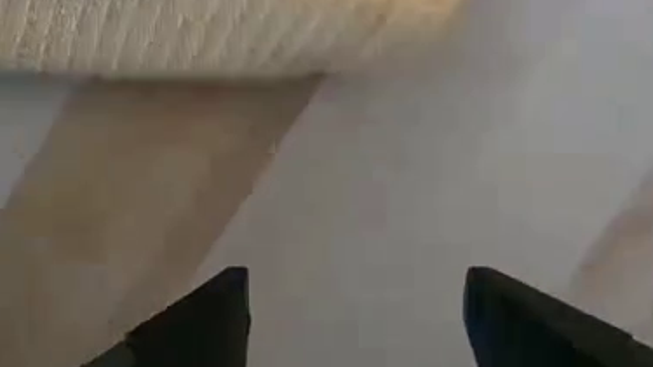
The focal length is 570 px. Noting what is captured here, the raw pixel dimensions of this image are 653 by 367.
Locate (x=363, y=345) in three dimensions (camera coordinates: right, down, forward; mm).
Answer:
(10, 44, 151)

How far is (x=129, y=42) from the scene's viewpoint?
0.113 m

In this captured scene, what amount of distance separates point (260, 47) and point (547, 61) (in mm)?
75

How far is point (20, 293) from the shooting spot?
0.425ft

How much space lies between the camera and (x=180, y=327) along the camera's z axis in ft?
0.250

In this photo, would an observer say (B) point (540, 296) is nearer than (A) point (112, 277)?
Yes

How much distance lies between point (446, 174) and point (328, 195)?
0.031 metres

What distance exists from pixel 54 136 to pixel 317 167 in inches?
2.40

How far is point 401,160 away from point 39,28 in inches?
3.39

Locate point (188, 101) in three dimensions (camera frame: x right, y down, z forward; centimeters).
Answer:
(-3.2, -1.9, 12.9)

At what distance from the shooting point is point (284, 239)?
141mm

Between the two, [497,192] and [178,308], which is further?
[497,192]

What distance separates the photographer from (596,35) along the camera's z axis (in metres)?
0.148

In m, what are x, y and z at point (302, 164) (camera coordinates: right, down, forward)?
(-0.006, -0.005, 0.138)

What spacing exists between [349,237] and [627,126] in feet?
0.269

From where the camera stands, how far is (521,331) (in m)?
0.084

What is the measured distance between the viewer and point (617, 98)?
0.501 ft

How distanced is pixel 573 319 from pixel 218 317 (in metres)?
0.051

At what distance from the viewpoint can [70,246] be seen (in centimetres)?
13.0

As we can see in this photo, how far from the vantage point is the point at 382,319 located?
151 mm

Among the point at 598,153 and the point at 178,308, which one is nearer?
the point at 178,308
